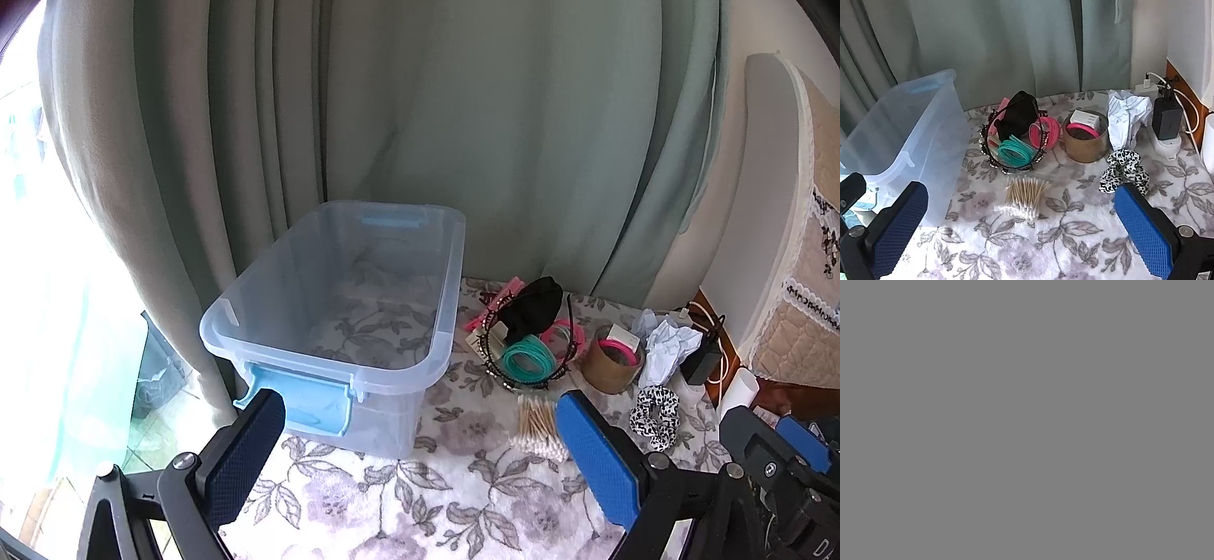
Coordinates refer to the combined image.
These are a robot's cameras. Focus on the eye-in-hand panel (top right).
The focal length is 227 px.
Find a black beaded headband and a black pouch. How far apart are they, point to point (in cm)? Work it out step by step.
Black beaded headband: pixel (1009, 169), depth: about 41.5 cm
Black pouch: pixel (1019, 113), depth: about 42.4 cm
Gap across the image: about 10.7 cm
Depth gap = 42.4 - 41.5 = 0.9 cm
Total distance = sqrt(gap across the image^2 + depth gap^2) = sqrt(10.7^2 + 0.9^2) = 10.7 cm
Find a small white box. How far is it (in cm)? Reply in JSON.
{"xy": [1084, 118], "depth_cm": 37.6}
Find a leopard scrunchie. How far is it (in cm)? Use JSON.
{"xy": [1123, 170], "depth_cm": 31.4}
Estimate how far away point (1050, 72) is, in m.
0.50
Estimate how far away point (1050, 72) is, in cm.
50.1
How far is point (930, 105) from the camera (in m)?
0.36
